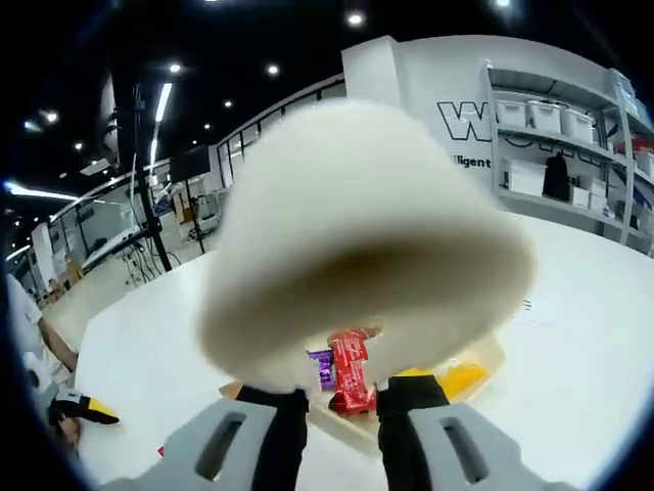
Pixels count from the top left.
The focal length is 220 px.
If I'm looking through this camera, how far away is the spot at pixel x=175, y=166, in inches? 72.8 inches
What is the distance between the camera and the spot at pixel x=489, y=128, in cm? 153.7 centimeters
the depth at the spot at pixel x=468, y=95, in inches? 59.1 inches
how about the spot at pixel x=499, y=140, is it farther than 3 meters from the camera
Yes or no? no
